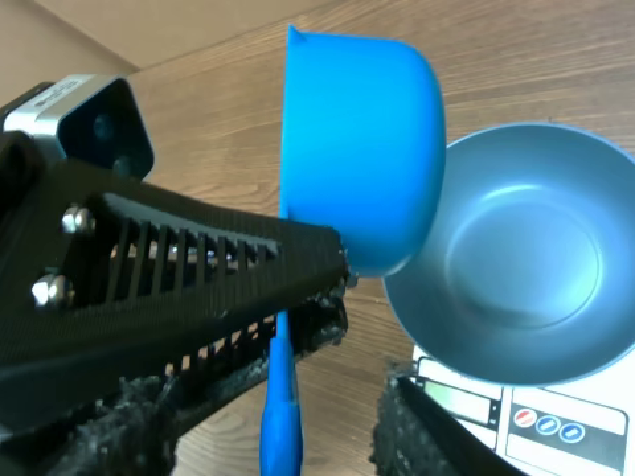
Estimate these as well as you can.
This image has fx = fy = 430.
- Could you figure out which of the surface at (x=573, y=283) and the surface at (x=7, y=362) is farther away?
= surface at (x=573, y=283)
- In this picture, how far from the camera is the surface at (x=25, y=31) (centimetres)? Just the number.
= 69.1
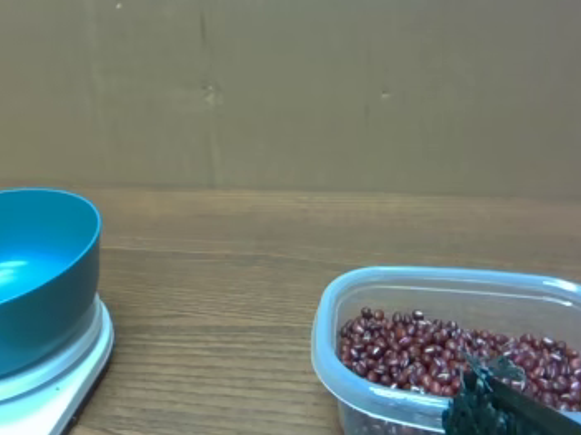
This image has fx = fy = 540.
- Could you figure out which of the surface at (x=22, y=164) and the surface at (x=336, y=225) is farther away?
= surface at (x=22, y=164)
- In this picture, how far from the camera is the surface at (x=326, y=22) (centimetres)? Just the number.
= 56.3
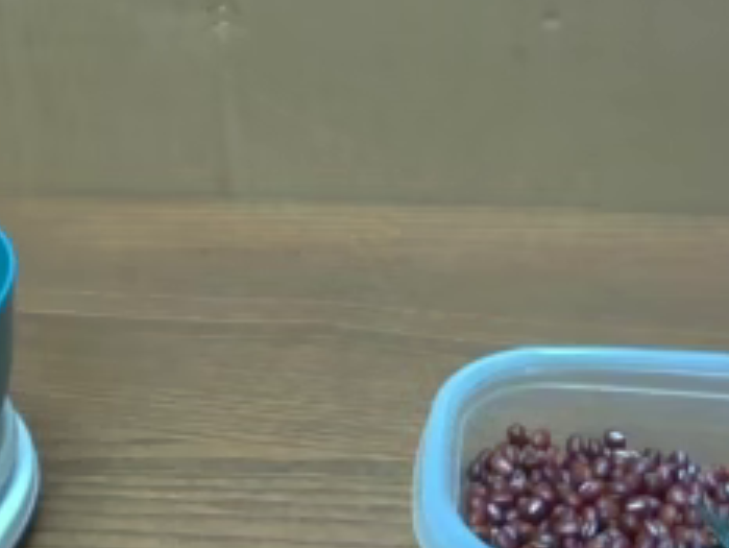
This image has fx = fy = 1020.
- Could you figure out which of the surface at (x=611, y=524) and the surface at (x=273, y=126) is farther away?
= surface at (x=273, y=126)
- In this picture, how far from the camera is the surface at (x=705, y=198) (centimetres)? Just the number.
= 62.2
